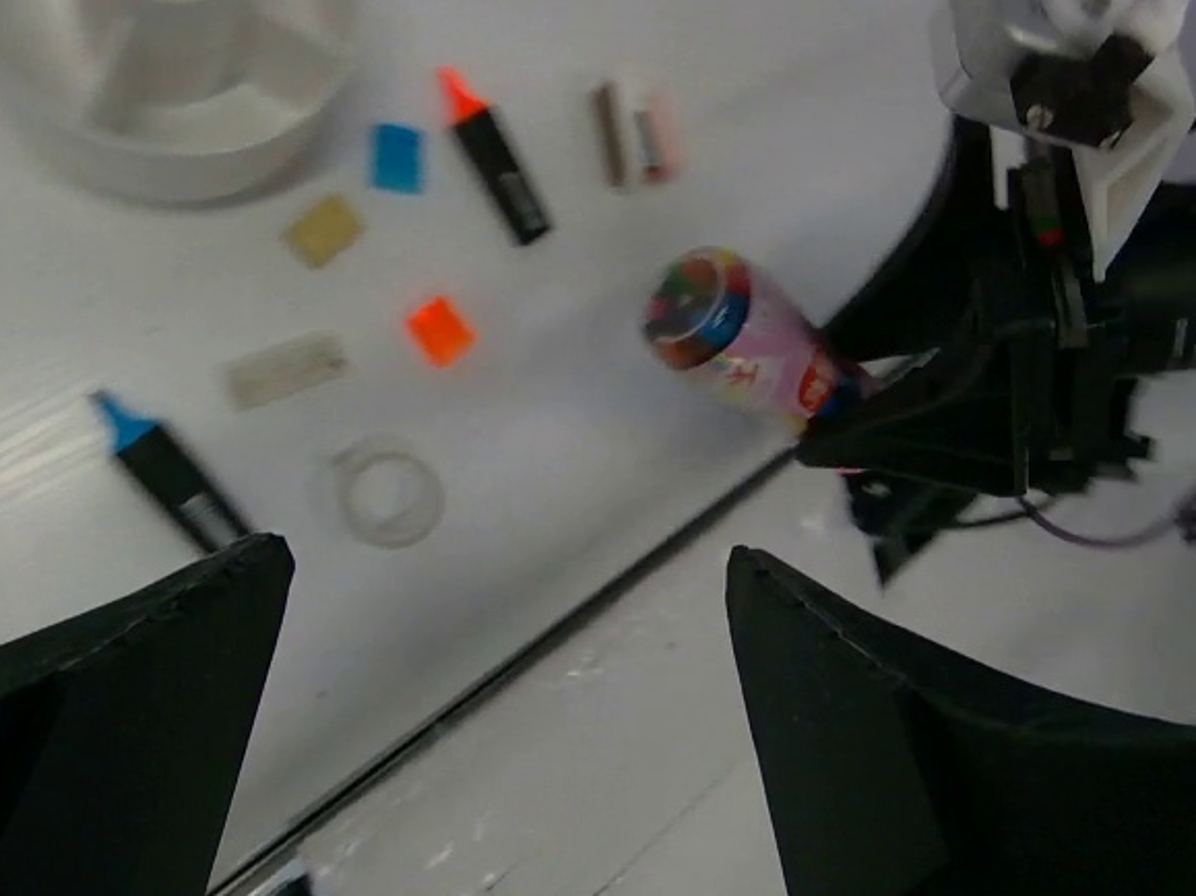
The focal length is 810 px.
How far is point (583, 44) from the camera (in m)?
0.470
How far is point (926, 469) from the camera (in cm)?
30.6
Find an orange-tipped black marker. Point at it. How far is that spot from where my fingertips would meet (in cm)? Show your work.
Where the fingertips would meet: at (502, 558), depth ≈ 14.9 cm
Orange-tipped black marker: at (478, 129), depth ≈ 42.8 cm
Ahead = object depth − fingertip depth = 42.8 − 14.9 = 27.9 cm
Right of the fingertips ≈ -2.4 cm
Down from the fingertips ≈ -19.6 cm
Straight-line distance = √(ahead² + right² + down²) = √(27.9² + (-2.4)² + (-19.6)²) = 34.2 cm
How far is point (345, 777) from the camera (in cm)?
41.9
